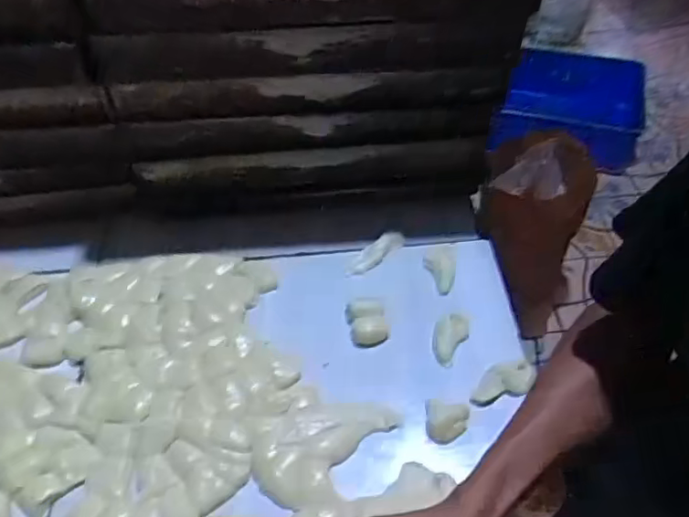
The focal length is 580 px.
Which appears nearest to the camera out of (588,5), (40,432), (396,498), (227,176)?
(396,498)

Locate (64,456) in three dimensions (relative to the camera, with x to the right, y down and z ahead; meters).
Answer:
(-0.288, 0.203, 0.601)

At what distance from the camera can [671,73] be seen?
7.572 feet

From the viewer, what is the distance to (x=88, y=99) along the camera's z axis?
68.2 cm

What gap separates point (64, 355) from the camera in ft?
2.216

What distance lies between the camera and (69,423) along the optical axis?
0.621m

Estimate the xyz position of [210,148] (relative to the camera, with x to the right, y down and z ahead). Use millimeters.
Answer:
(-163, -134, 713)

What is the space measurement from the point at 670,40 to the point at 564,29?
42.4cm

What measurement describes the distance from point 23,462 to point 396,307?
1.398 feet

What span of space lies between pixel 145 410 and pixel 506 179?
1.156 meters

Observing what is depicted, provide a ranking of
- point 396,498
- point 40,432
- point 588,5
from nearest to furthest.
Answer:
point 396,498, point 40,432, point 588,5

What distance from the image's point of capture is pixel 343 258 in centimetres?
76.1

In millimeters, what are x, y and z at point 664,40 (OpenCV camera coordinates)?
(1311, -892, 2393)

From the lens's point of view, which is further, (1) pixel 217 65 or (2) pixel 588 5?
(2) pixel 588 5

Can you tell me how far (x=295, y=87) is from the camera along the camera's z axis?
2.162 ft

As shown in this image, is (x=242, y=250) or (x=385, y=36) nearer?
(x=385, y=36)

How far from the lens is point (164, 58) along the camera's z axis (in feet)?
2.021

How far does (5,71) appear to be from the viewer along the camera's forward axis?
2.086ft

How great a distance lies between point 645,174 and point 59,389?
204.1cm

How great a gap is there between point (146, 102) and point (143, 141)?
5.8cm

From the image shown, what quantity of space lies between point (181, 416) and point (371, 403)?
0.658 feet

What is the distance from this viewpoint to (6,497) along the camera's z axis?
1.880 feet

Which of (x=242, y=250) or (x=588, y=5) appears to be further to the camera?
(x=588, y=5)
